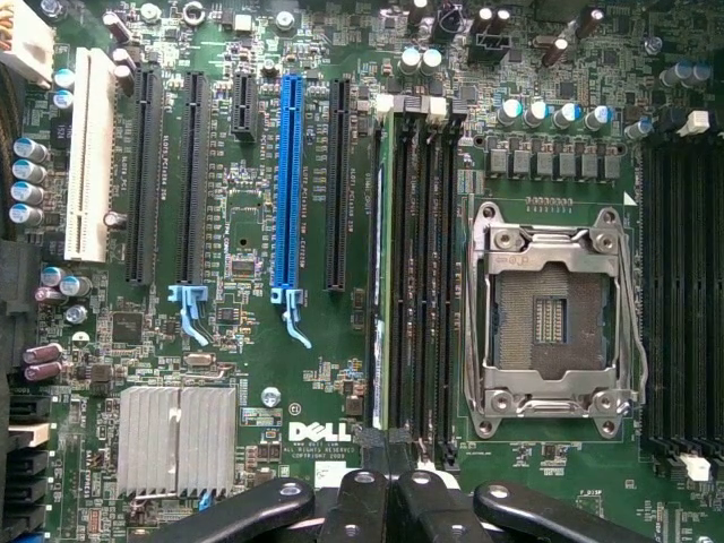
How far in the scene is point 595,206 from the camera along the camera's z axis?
202 millimetres

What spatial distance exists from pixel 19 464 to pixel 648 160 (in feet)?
0.974

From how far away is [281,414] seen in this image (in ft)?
0.623

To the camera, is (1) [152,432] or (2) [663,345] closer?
(1) [152,432]

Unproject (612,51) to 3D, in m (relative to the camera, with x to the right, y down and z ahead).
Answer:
(0.117, -0.105, 0.206)

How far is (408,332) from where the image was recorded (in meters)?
0.191

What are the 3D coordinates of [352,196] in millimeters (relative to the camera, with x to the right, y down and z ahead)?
(-4, -35, 196)

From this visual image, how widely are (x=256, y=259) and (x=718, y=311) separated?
0.211 m

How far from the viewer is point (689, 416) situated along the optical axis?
0.648 ft

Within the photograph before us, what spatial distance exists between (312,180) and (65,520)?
0.578ft

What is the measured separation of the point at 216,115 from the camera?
0.636 feet

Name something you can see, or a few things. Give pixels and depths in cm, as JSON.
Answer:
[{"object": "silver heatsink", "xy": [177, 440], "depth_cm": 17.9}, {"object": "CPU socket", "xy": [551, 313], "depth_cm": 19.6}, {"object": "ram", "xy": [386, 284], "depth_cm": 17.7}]

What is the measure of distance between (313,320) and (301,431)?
4.8 cm

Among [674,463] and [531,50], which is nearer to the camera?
[674,463]

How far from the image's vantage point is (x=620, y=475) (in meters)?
0.198

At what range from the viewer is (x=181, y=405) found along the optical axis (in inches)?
7.08

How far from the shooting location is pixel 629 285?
19.8 centimetres
